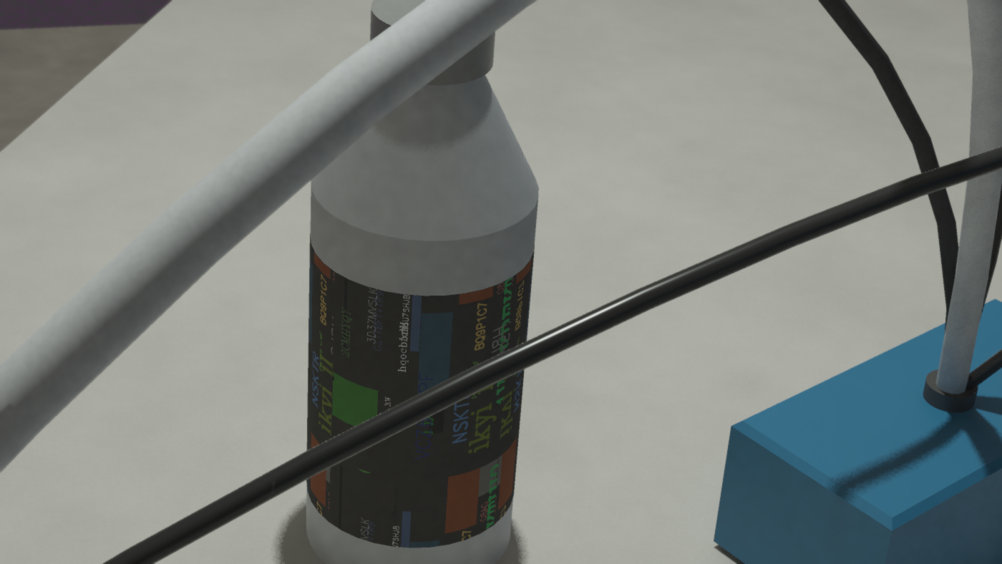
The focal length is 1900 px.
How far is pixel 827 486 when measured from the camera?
491 millimetres

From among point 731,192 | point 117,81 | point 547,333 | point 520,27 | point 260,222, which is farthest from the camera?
point 520,27

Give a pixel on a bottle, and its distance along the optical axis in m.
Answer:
(420,321), 0.465 m

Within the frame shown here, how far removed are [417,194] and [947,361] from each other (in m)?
0.158

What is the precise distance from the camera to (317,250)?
47.4 cm

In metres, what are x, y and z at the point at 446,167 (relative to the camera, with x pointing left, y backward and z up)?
(0.013, -0.453, 0.027)

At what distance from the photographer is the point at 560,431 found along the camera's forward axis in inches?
22.71

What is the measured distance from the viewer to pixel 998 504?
0.511 m

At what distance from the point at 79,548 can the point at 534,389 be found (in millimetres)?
153

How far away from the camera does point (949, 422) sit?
0.517 meters

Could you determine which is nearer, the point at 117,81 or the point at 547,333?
the point at 547,333

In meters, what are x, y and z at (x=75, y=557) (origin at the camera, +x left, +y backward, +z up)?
(0.114, -0.512, -0.074)

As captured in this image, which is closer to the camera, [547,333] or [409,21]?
[409,21]

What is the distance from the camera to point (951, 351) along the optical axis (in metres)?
0.509

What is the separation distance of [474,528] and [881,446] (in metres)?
0.110

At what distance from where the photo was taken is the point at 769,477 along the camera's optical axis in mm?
506

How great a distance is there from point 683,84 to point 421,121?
1.197 feet

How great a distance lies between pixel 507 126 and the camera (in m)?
0.469
